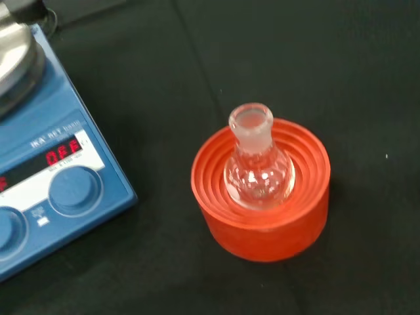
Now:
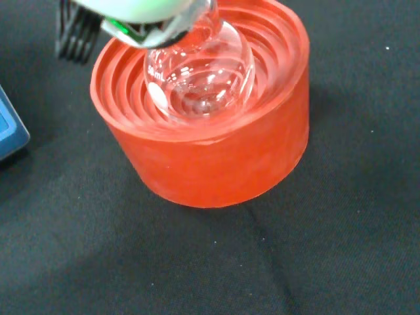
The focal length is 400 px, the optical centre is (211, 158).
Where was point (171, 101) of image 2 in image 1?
[241, 196]
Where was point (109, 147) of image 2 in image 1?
[190, 209]
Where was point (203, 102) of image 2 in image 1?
[260, 195]
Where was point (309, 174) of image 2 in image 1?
[325, 245]
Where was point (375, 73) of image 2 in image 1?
[376, 174]
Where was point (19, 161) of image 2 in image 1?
[128, 211]
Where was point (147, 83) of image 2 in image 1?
[227, 183]
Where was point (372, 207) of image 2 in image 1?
[364, 272]
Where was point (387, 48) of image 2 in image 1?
[386, 156]
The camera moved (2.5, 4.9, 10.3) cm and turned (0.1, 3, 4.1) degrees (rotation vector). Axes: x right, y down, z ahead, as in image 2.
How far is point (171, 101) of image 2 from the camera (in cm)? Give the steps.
Match in image 1: (241, 196)
Lens distortion: small
With the camera's turn undone = (241, 196) rotated by (-0.1, -3, -4.1) degrees = (223, 195)
Shift in y = 195 - 101 = 94 px
Pixels from centre = 195 - 158 = 37 px
Depth = (focal length * move down - pixels from centre * move ahead) / shift = (400 * 4.9 - 37 * 10.3) / 94 = (1960 - 381.1) / 94 = 1578.9 / 94 = 16.8 cm
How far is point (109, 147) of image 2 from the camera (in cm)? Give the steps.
Match in image 1: (190, 209)
Lens distortion: small
With the camera's turn undone = (190, 209) rotated by (-0.1, -3, -4.1) degrees = (173, 212)
Shift in y = 212 - 147 = 65 px
Pixels from centre = 212 - 158 = 54 px
Depth = (focal length * move down - pixels from centre * move ahead) / shift = (400 * 4.9 - 54 * 10.3) / 65 = (1960 - 556.2) / 65 = 1403.8 / 65 = 21.6 cm
